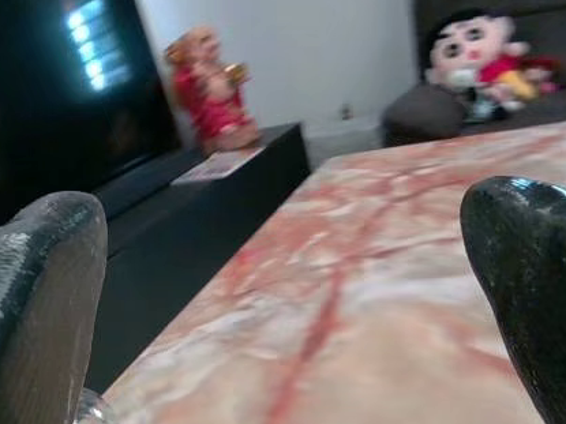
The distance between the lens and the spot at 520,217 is 8.5 cm.
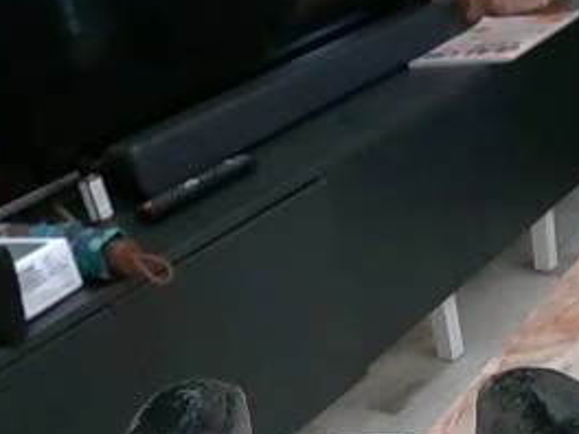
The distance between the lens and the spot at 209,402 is 8.2 cm.
